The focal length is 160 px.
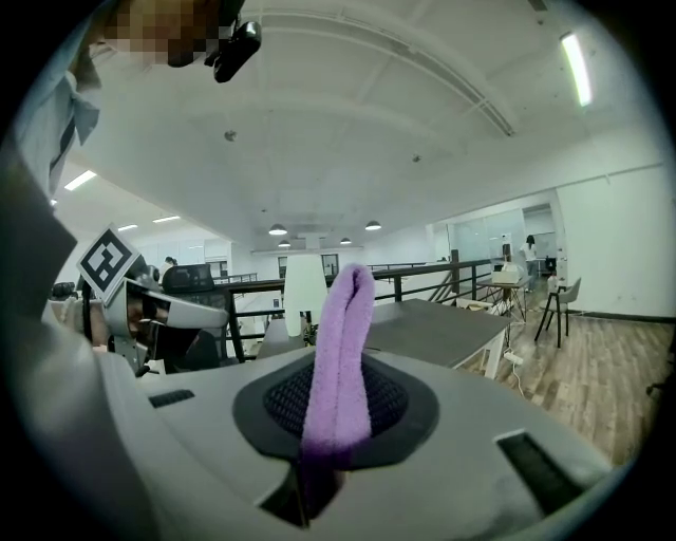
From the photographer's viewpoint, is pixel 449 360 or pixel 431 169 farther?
pixel 431 169

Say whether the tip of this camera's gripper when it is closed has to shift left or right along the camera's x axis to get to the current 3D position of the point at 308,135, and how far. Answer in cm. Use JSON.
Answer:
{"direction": "left", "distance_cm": 56.2}

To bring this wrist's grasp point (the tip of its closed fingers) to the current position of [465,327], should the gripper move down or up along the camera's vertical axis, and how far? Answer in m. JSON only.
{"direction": "down", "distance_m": 0.240}

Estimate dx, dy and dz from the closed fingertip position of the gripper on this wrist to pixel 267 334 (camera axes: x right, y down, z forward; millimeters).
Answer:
(-375, 305, 645)

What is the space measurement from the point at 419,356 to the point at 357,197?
4769 millimetres

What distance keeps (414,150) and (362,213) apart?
9.743 feet

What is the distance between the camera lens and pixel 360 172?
3533mm

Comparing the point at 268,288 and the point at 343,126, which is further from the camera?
the point at 343,126

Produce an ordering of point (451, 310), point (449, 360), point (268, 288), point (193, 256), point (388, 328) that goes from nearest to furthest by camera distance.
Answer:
point (449, 360), point (388, 328), point (451, 310), point (268, 288), point (193, 256)

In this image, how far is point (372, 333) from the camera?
0.714 meters

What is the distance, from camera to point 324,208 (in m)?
5.020

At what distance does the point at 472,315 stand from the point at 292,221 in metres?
5.694

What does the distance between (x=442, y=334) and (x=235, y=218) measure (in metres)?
5.050

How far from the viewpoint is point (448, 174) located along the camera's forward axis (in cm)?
307.3

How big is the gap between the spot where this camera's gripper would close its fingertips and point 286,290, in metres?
0.430

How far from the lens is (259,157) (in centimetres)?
256.6

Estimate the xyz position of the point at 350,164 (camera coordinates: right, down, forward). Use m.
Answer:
(0.213, -2.298, 3.213)

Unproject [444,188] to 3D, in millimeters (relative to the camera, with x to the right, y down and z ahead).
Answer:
(2530, -1902, 3254)

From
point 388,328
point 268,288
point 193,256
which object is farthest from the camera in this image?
point 193,256

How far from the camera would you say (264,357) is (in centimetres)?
53.1

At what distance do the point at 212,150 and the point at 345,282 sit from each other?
11.928ft

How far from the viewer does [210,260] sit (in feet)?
14.210

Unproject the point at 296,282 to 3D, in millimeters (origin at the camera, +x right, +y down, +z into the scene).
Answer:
(-140, 52, 487)

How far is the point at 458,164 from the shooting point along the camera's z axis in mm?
2769

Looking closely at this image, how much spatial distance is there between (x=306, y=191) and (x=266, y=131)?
6.510ft

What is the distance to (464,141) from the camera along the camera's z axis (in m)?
2.250

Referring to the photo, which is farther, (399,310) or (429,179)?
(429,179)
